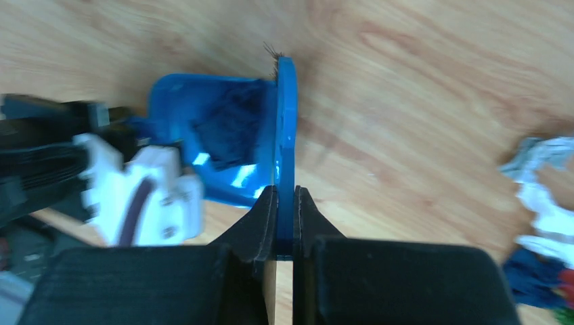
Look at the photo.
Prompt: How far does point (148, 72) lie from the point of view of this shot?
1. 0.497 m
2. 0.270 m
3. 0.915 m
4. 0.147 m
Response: 2

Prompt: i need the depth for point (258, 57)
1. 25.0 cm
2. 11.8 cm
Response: 1

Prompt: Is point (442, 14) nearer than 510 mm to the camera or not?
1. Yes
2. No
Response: 1

